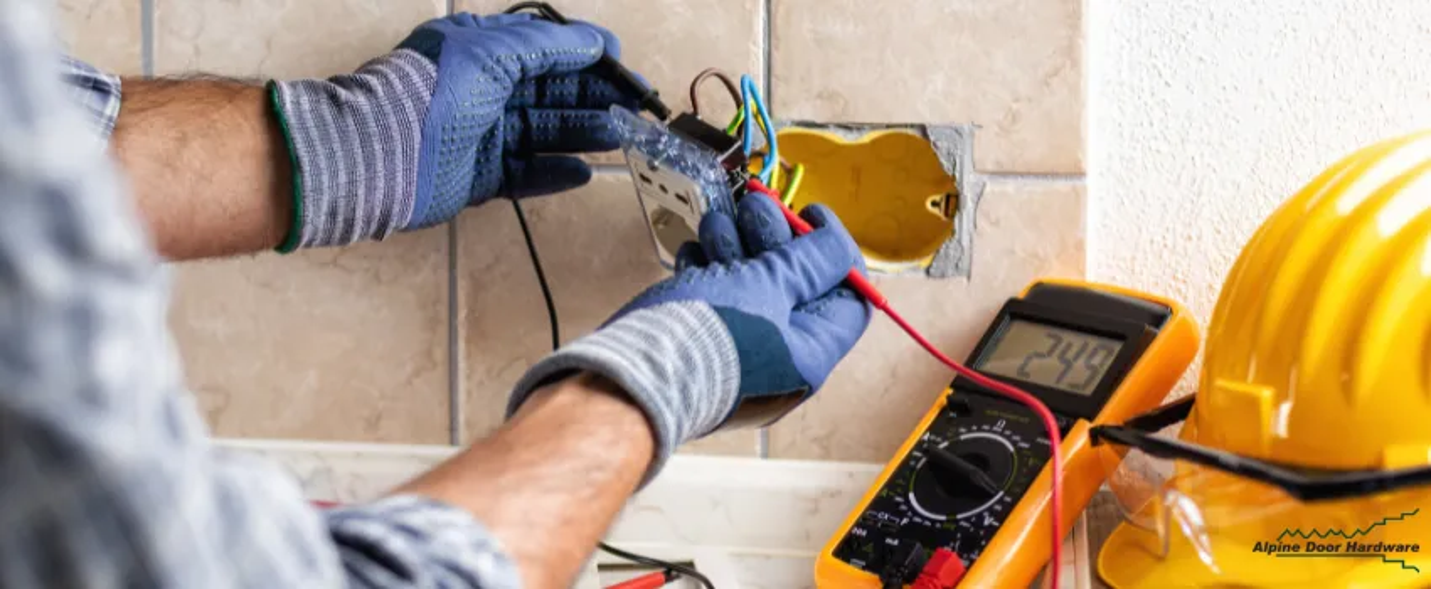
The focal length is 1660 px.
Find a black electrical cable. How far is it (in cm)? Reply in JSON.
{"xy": [539, 275], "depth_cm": 98.4}
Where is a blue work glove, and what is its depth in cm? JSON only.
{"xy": [446, 125], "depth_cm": 89.9}
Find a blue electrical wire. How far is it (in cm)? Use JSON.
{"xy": [768, 127], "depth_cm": 90.2}
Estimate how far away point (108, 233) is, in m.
0.484
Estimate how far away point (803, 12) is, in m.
0.934
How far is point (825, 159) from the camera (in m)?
0.968
